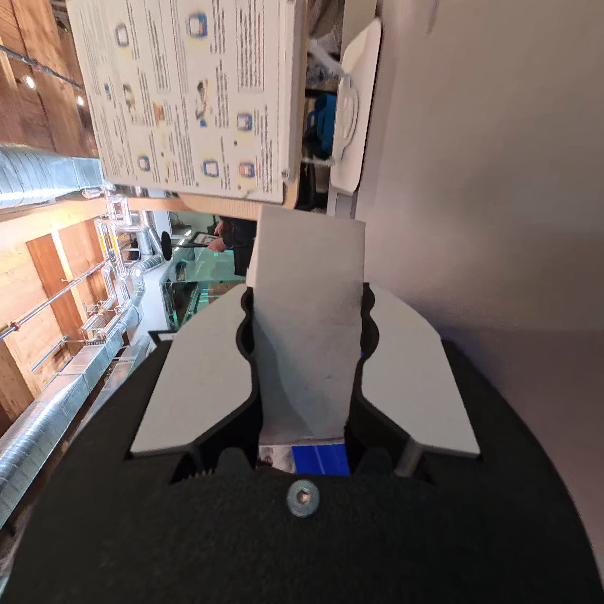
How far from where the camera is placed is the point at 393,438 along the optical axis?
6.3 cm

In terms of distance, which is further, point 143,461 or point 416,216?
point 416,216

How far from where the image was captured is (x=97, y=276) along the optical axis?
16.179ft

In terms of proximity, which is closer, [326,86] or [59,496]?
[59,496]

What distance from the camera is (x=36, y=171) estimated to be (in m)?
2.49

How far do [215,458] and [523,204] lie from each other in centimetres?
24.9

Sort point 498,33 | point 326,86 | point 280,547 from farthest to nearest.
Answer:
1. point 326,86
2. point 498,33
3. point 280,547

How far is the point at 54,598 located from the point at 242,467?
0.03 m

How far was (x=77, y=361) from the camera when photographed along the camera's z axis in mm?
3655

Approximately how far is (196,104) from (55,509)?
1.732ft

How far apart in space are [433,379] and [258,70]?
471mm

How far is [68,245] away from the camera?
13.969 feet

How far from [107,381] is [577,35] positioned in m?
5.38

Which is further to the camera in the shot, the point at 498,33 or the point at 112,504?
the point at 498,33

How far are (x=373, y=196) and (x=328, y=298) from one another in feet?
1.17

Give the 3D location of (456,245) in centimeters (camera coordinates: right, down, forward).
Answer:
(15.0, -5.4, 26.1)

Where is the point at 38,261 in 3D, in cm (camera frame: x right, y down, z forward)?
(-331.5, -50.6, 357.5)

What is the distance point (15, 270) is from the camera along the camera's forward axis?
328.2 centimetres

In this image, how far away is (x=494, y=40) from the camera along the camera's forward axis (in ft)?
0.71

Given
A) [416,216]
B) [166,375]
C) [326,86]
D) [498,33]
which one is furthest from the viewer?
[326,86]

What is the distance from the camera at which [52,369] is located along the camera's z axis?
12.495 ft

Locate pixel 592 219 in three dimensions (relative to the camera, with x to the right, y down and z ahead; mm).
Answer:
(171, -48, 157)

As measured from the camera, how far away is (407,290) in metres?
0.34
